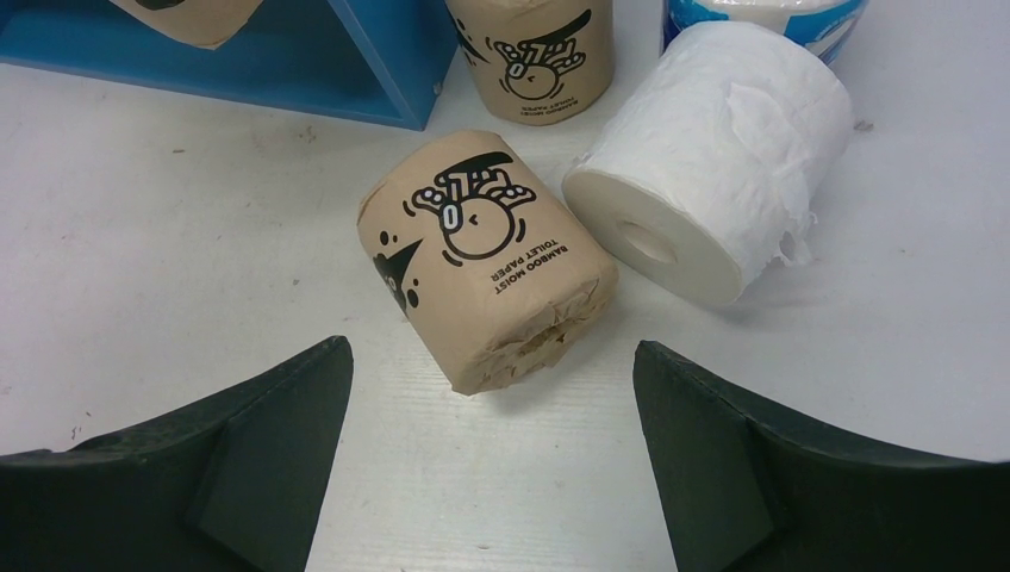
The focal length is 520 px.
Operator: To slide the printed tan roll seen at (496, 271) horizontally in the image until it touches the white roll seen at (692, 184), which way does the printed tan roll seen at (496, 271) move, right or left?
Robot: Right.
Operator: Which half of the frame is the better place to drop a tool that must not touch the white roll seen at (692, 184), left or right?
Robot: Left.
